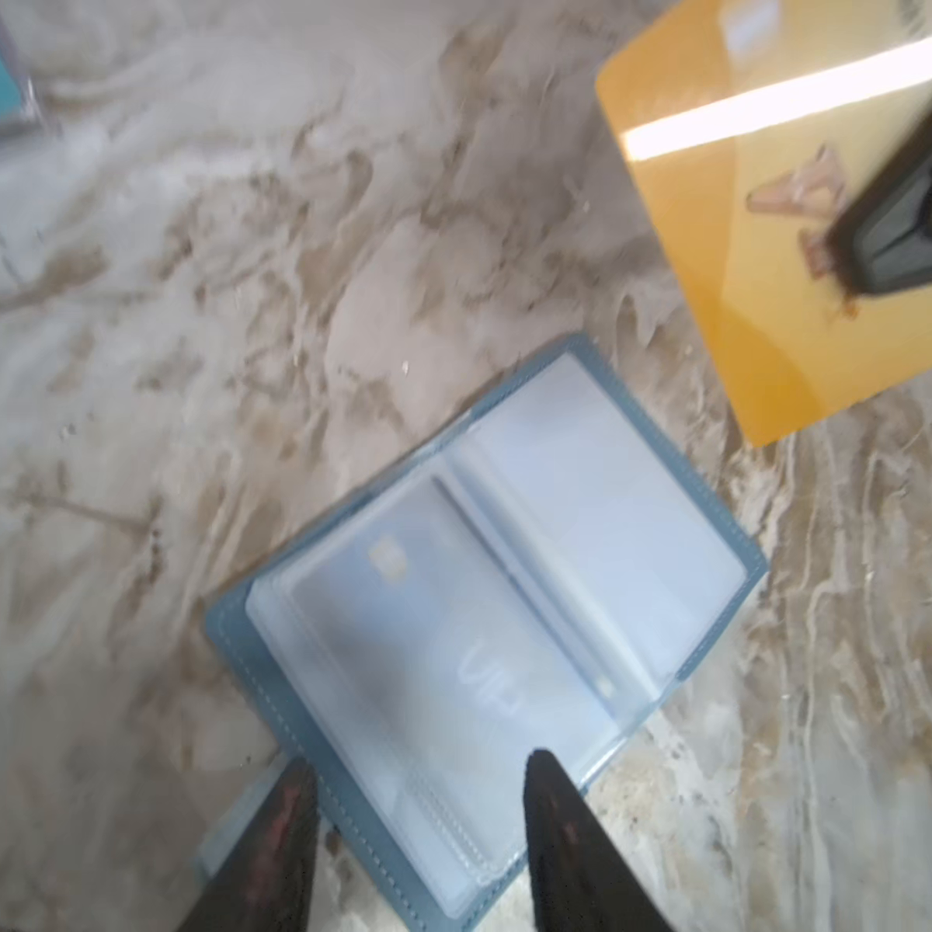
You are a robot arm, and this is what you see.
Query: How far is the golden-yellow credit card at (815,242) displaced sideways from the gripper fingers, in centimeters? Roughly is fine. Answer in a sentence.
Result: Taken left-right from the claw, the golden-yellow credit card at (815,242) is located 8 cm to the right.
Query: To aim the TCP right at the golden-yellow credit card at (815,242), is that up or down in the image? Answer in a sentence.
Result: In the camera picture, the jaws need to travel toward the golden-yellow credit card at (815,242) by going up.
Query: Looking down the gripper's axis, how far ahead of the tips is the golden-yellow credit card at (815,242), in centimeters? Roughly is fine. Answer in a sentence.
Result: For the fingertips to be even with the golden-yellow credit card at (815,242), the arm must advance 5 cm.
